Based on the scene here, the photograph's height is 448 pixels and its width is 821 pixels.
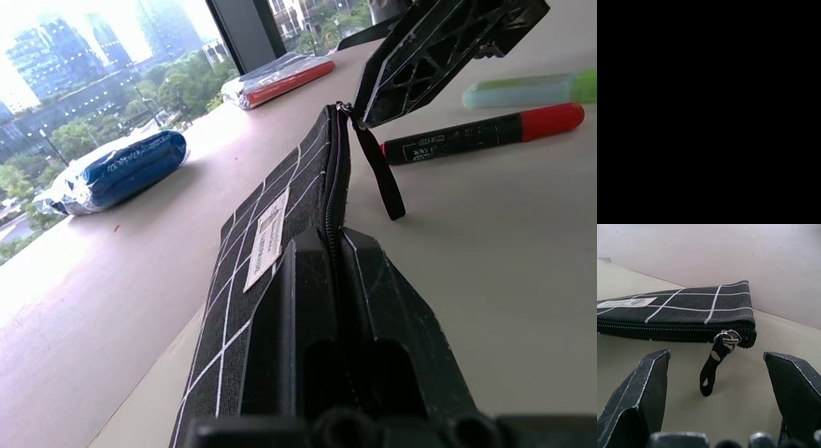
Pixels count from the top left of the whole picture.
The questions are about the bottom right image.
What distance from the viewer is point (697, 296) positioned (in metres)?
0.166

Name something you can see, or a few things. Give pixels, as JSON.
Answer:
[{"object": "pull strap", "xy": [713, 370]}]

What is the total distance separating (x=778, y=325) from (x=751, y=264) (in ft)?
0.351

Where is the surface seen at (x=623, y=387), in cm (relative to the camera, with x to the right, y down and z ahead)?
(-2.9, 1.8, 6.2)

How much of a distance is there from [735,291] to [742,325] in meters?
0.071

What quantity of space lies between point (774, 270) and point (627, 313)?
7.10 inches

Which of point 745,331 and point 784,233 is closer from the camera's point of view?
point 745,331

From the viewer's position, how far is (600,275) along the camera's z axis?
29.1cm

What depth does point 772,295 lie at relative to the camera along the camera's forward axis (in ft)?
0.672

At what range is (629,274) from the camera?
27.9 cm

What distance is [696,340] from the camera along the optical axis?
0.118 meters

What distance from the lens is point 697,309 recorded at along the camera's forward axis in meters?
0.140

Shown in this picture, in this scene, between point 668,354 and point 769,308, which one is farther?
point 769,308

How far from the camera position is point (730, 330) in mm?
107

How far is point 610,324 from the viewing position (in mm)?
138

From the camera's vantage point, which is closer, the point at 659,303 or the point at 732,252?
the point at 659,303

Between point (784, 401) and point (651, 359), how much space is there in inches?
2.38

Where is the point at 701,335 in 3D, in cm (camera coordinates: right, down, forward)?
(-0.5, 0.0, 11.6)
